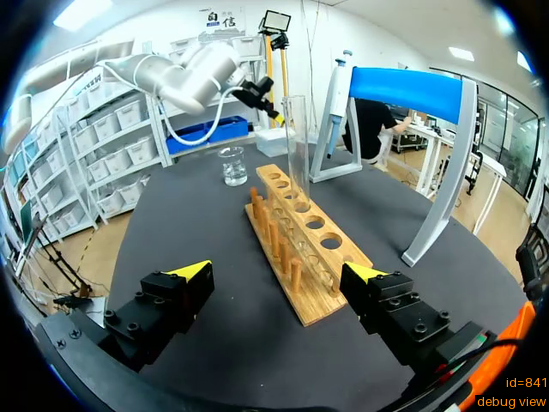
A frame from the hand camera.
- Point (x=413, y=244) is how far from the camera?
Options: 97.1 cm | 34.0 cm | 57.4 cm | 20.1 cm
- 20.1 cm
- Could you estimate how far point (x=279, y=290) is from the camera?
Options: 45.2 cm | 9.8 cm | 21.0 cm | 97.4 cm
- 21.0 cm
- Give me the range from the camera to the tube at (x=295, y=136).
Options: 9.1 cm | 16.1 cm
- 16.1 cm
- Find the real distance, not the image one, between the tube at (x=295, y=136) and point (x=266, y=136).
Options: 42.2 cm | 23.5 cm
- 42.2 cm
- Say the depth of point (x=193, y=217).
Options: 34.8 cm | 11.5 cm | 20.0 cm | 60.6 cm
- 34.8 cm
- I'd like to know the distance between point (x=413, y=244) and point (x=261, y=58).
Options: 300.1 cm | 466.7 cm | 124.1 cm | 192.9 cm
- 192.9 cm
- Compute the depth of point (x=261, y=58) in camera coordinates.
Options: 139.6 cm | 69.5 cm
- 139.6 cm
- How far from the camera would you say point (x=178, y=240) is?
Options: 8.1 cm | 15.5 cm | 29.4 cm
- 29.4 cm
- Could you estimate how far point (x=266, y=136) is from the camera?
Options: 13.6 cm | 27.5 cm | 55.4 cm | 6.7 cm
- 55.4 cm
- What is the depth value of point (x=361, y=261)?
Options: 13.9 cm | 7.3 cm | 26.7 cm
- 13.9 cm
